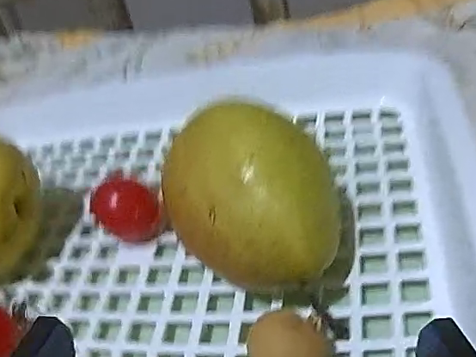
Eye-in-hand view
> xyz of the large yellow-green pear relative to the camera, in cm, axes x right, y down, z forward.
(0.4, 0.4, 17.9)
